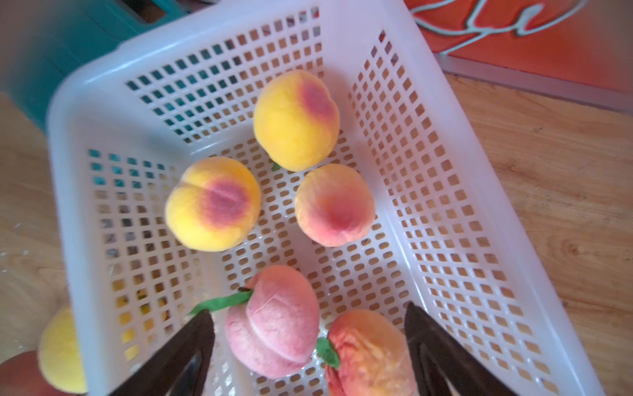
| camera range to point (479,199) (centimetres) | 14 |
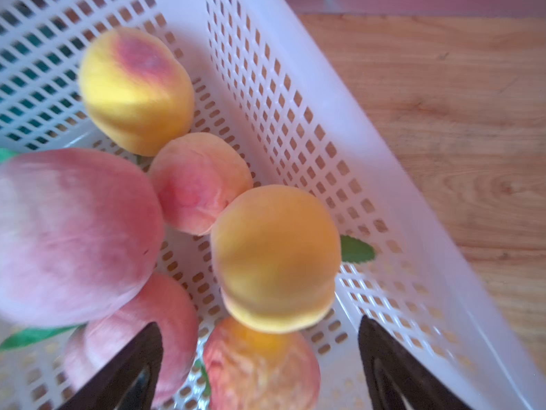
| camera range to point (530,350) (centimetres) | 19 |
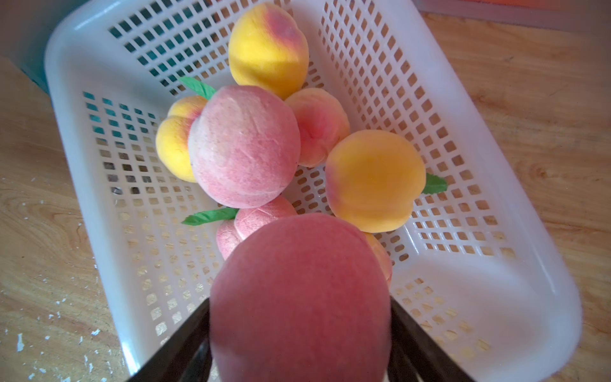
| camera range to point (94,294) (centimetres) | 26 |
